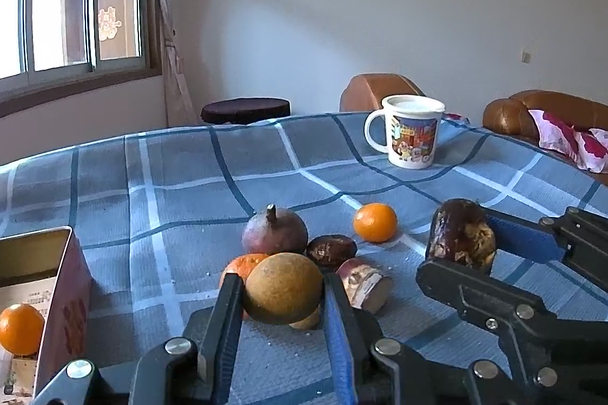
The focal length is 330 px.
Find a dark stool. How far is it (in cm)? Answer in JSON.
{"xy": [246, 110], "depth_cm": 213.1}
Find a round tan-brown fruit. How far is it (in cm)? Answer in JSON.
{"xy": [284, 293], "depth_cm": 10.6}
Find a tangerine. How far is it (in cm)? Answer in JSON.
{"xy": [376, 222], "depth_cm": 28.6}
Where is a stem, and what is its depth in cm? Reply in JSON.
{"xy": [272, 213], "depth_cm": 23.8}
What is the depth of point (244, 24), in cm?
237.2
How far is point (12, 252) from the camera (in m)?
0.22
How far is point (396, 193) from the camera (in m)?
0.39
